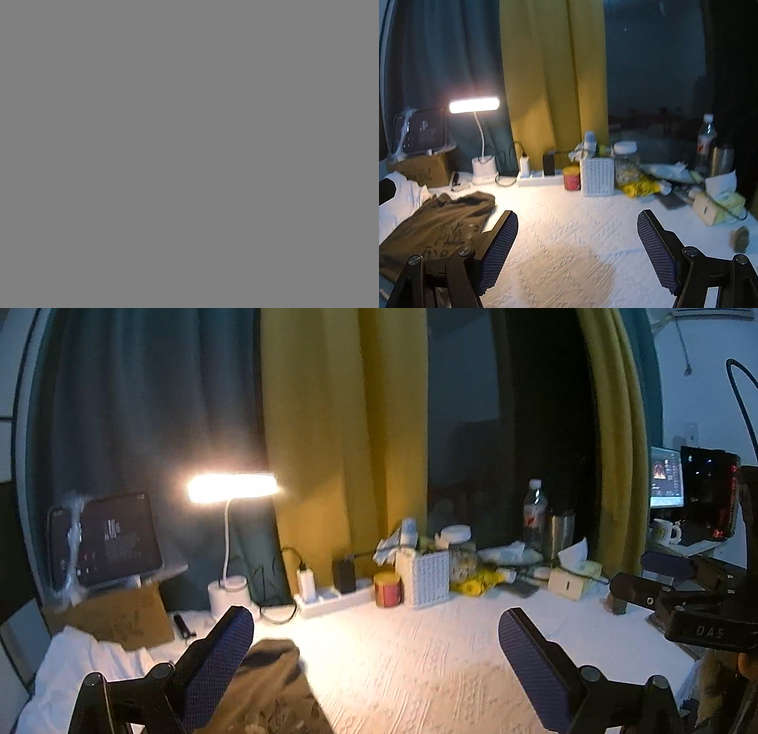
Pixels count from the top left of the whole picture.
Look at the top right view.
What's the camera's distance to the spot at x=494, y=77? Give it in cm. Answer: That's 56.3 cm.
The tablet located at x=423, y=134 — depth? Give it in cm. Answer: It's 55.1 cm away.
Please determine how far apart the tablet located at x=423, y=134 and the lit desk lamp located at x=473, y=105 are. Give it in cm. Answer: About 26.9 cm apart.
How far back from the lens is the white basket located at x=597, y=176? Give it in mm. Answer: Looks like 522 mm.
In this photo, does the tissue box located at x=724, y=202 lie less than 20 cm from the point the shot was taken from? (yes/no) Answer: No
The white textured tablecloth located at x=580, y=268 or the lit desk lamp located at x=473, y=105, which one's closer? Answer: The white textured tablecloth is closer.
